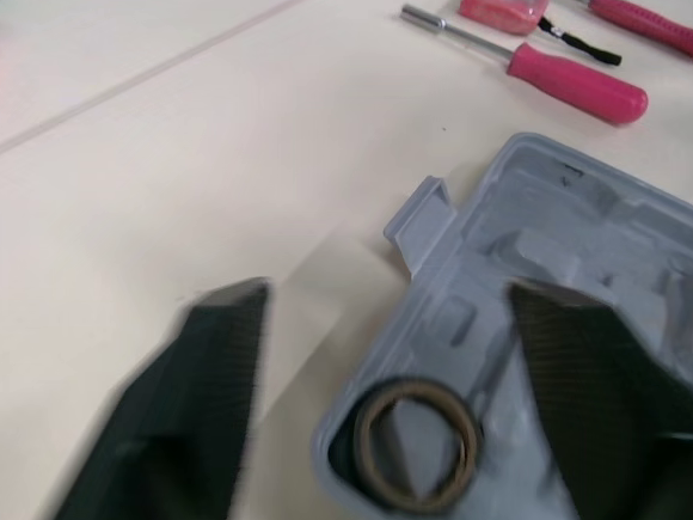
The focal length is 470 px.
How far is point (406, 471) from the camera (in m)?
0.144
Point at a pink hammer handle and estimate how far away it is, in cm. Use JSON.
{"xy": [590, 90], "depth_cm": 29.0}
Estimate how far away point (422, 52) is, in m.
0.317
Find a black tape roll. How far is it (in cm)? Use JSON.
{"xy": [431, 393], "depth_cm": 15.8}
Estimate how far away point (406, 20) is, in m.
0.340
